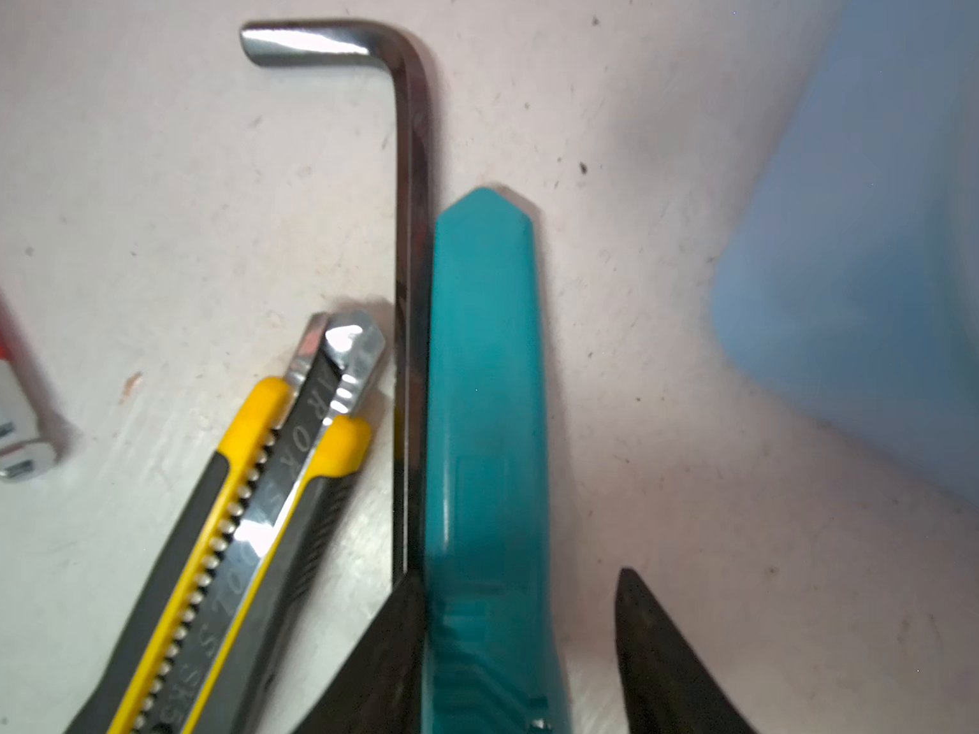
For a person standing where the camera is and facing the same way, which hand, right or left, is nearer to the yellow-and-black utility knife located at (269, 511)?
Answer: Left
To crop the teal utility knife located at (487, 400) out of this picture while leaving the yellow-and-black utility knife located at (269, 511) in, which edge, right or left, should the crop come from?
Answer: Right
Sliding a ruler held flat across the picture from its bottom edge upward, which of the teal utility knife located at (487, 400) or the yellow-and-black utility knife located at (269, 511) does the ruler reach first?
Answer: The yellow-and-black utility knife
